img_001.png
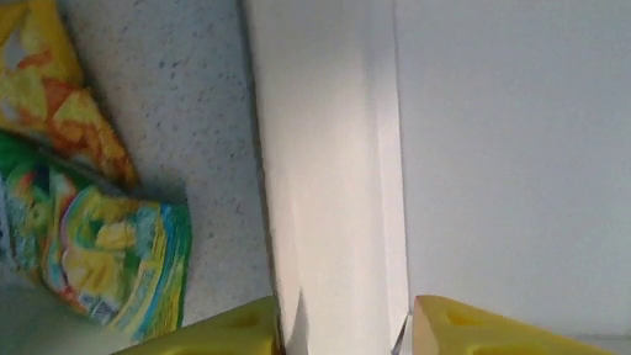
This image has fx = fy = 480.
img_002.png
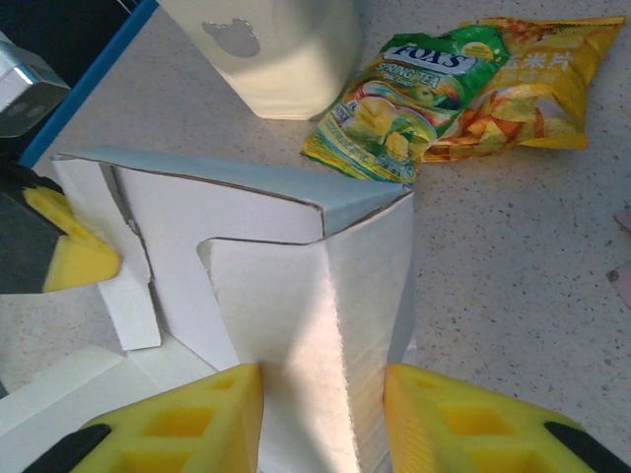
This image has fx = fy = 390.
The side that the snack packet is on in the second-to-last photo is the left.
